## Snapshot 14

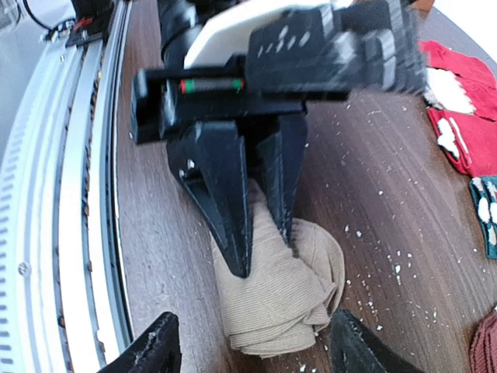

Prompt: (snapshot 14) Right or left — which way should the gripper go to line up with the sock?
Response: right

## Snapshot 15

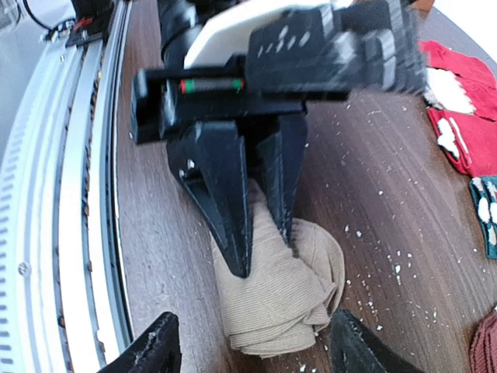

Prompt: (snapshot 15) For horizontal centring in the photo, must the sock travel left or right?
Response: left

